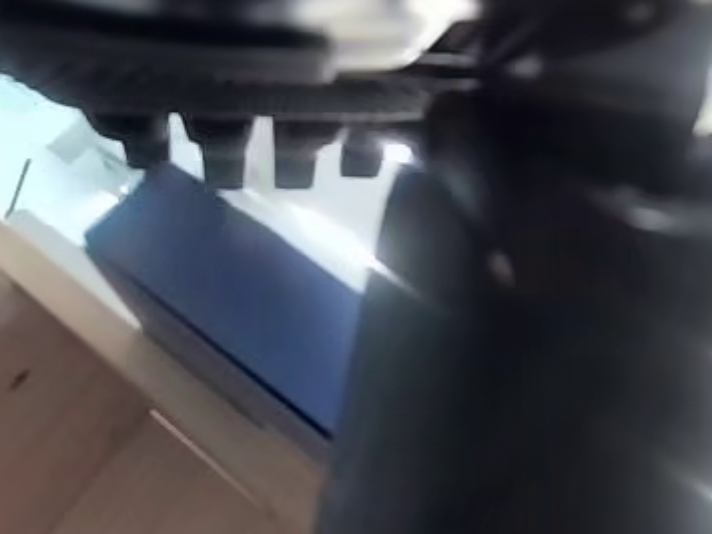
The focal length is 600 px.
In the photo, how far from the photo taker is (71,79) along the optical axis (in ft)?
0.192

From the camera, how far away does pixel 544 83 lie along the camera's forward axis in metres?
0.061

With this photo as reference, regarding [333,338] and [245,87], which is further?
[333,338]

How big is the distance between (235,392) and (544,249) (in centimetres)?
12.2

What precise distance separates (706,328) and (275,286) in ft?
0.352

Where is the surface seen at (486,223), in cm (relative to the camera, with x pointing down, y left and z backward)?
(-0.4, -1.3, -6.4)

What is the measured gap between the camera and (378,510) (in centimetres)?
6.8

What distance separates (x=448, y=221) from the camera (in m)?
0.066

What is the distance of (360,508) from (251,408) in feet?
0.373

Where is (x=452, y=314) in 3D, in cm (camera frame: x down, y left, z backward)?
(0.5, -1.0, -6.5)

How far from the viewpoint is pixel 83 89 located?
0.061 m

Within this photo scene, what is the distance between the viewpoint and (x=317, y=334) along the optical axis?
5.94 inches

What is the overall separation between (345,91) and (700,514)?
0.171 ft

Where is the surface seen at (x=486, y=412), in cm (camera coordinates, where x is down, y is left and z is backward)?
(1.4, -1.3, -6.2)

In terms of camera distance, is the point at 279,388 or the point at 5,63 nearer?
the point at 5,63

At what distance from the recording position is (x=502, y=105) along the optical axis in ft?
0.203

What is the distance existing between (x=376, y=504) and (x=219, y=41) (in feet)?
0.169

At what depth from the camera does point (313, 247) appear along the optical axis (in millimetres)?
146

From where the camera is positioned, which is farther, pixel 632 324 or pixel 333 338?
pixel 333 338

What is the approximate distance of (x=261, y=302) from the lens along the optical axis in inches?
6.01
